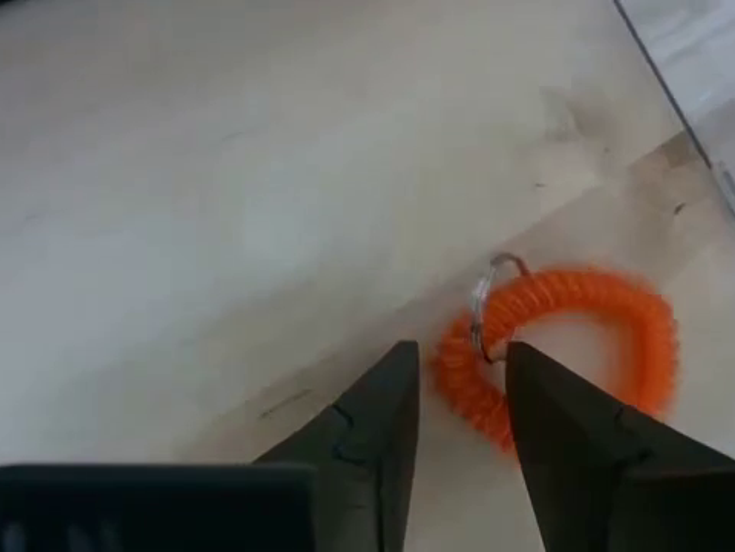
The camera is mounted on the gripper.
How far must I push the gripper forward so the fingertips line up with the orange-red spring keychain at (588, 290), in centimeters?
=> I'd say 1.3 cm.
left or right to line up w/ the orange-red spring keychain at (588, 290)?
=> Going by the photo, right.
